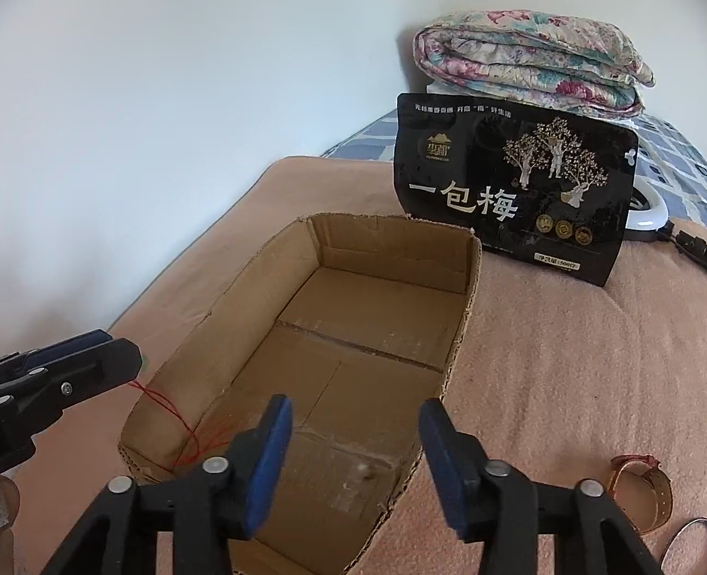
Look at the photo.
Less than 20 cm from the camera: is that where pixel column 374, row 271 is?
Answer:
no
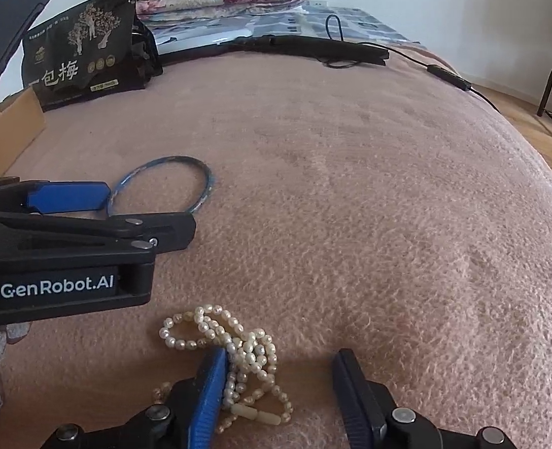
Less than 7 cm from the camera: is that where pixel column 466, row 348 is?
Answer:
no
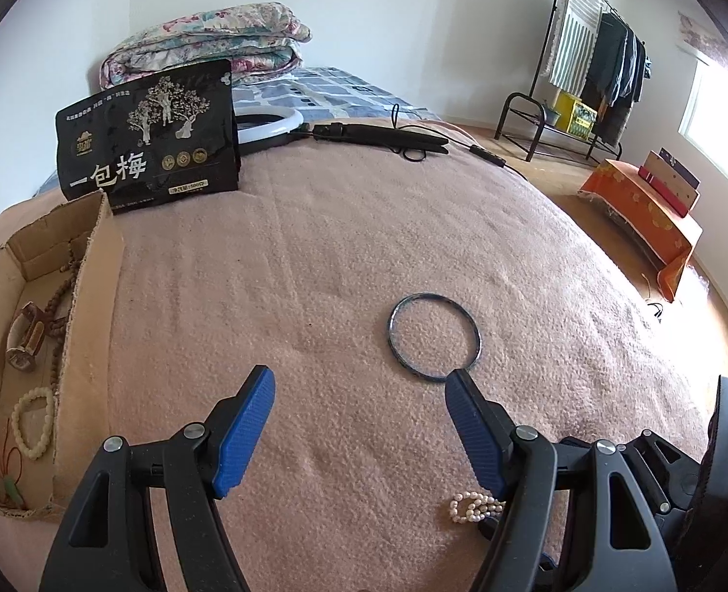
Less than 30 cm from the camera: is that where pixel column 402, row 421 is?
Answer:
yes
